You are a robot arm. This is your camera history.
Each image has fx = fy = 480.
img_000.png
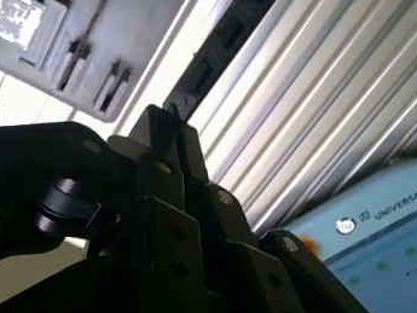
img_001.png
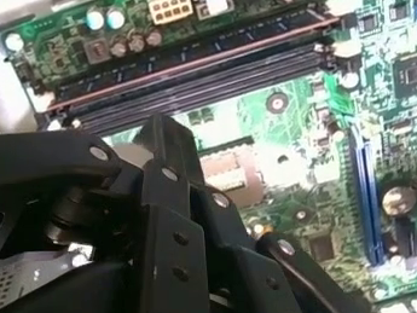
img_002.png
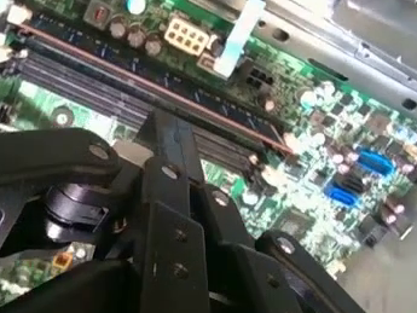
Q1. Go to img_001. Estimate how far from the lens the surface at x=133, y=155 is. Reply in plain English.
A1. Close to 130 mm.

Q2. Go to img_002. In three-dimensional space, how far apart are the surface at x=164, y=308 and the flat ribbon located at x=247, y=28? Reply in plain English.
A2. ~164 mm

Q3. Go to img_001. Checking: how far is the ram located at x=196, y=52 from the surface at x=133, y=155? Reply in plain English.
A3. Close to 101 mm.

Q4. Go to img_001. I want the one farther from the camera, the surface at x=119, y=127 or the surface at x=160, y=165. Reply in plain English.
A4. The surface at x=119, y=127 lies farther out.

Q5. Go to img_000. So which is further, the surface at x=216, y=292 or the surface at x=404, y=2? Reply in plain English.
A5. The surface at x=404, y=2 lies farther out.

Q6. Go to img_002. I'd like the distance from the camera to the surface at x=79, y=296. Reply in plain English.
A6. 75 mm, roughly.

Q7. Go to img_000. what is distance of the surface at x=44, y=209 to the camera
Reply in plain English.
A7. I'd say 99 mm.

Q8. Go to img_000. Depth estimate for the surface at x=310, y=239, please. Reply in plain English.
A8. Depth: 432 mm.

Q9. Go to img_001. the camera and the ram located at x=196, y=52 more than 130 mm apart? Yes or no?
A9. yes

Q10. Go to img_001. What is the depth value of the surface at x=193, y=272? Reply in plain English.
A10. 84 mm from the camera.

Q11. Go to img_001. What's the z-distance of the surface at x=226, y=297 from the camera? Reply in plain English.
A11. Its depth is about 94 mm.

